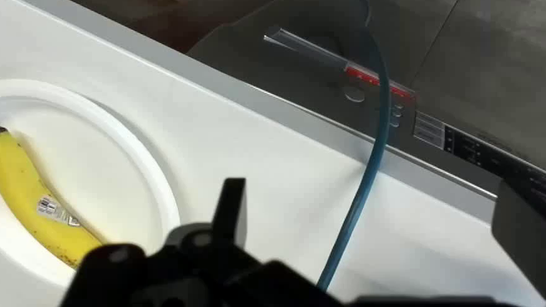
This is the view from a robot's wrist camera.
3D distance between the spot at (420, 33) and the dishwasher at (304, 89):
74.0 centimetres
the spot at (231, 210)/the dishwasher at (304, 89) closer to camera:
the spot at (231, 210)
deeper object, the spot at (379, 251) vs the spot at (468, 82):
the spot at (468, 82)
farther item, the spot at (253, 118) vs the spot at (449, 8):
the spot at (449, 8)
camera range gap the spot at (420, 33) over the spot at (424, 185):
68.6 centimetres
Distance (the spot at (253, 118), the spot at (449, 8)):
81.4 centimetres
